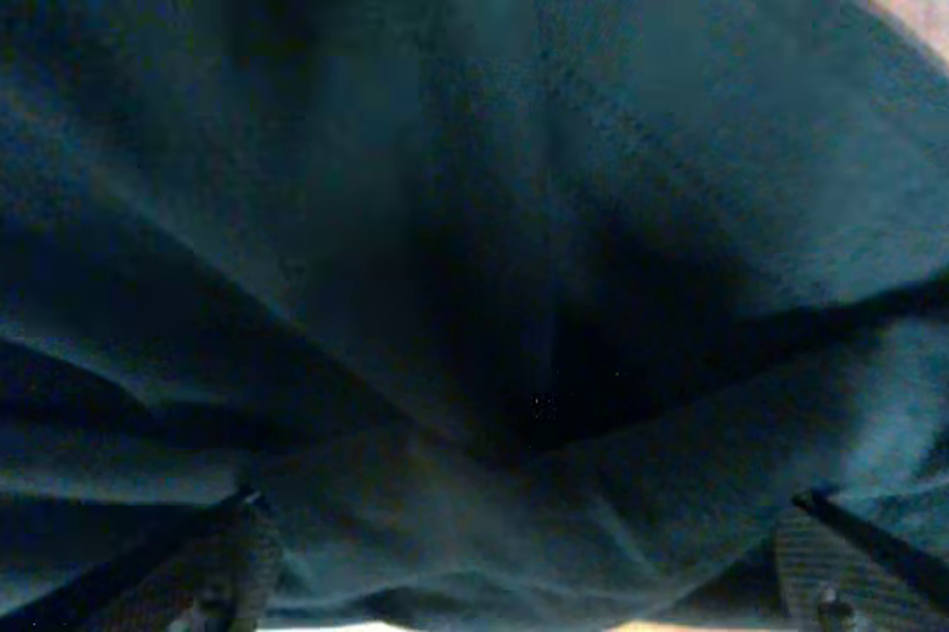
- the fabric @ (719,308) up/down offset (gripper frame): 0.035 meters up
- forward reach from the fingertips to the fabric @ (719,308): 0.011 meters
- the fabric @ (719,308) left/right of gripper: Right
